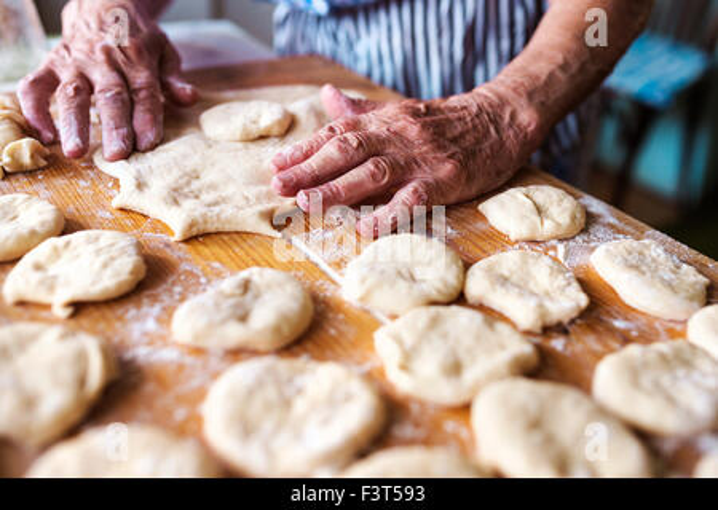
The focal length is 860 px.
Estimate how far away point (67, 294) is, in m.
0.445
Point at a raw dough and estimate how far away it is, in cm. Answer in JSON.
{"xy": [214, 171], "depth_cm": 55.3}
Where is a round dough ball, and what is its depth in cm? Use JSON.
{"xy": [125, 456], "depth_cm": 37.6}
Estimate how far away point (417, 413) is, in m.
0.409
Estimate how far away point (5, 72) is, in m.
0.718
